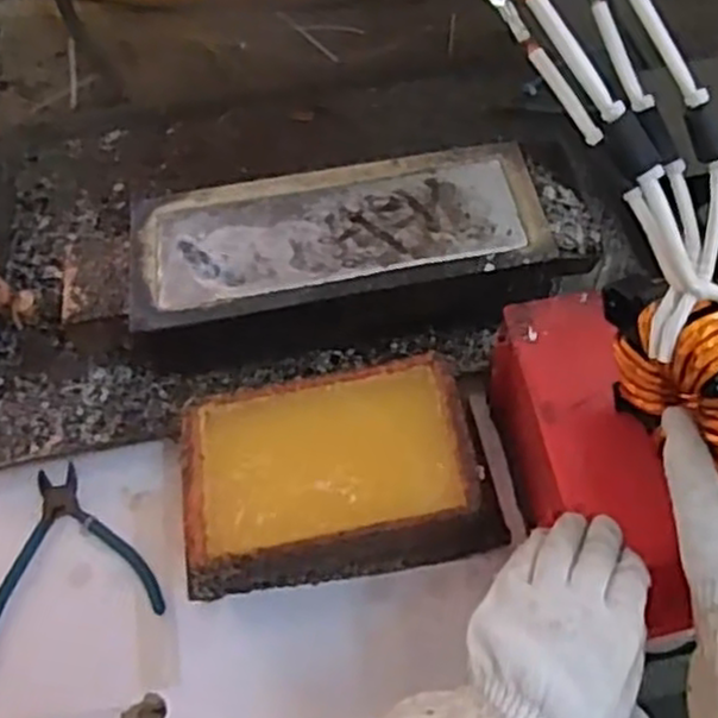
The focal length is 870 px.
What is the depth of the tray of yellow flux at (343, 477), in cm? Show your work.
Endpoints: (183, 522), (485, 463)
Actual size ~ 22.8 cm
Size in pixels = sqrt((485 - 183)**2 + (522 - 463)**2) = 308 px
Distance = focal length * actual size / size in pixels = 870 * 22.8 / 308 = 64.4 cm
